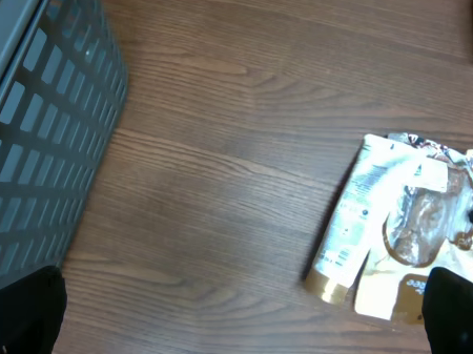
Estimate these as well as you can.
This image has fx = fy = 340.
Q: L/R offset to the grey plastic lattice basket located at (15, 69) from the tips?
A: 126 millimeters left.
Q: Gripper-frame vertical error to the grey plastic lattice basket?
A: 37 millimeters up.
